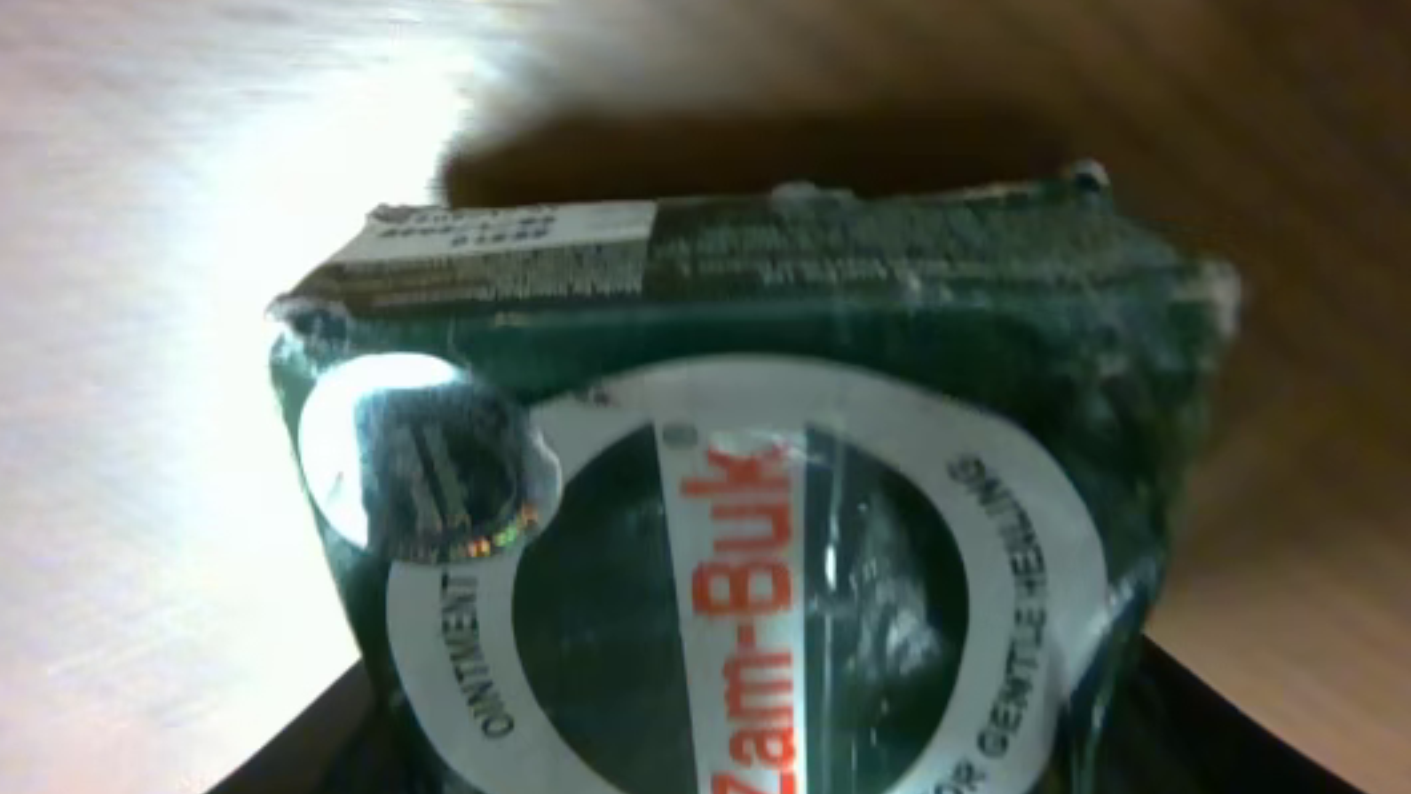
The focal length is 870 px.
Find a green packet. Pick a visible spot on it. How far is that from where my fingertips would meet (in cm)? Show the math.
Where the fingertips would meet: pixel (720, 668), depth ≈ 9.5 cm
Green packet: pixel (744, 448), depth ≈ 5.6 cm
Forward = object depth − fingertip depth = 5.6 − 9.5 = -3.9 cm
Right of the fingertips ≈ 0.2 cm
Down from the fingertips ≈ -2.8 cm
Distance = √(forward² + right² + down²) = √((-3.9)² + 0.2² + (-2.8)²) = 4.8 cm
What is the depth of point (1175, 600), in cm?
9.7
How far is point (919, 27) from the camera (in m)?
0.070
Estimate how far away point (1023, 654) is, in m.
0.061
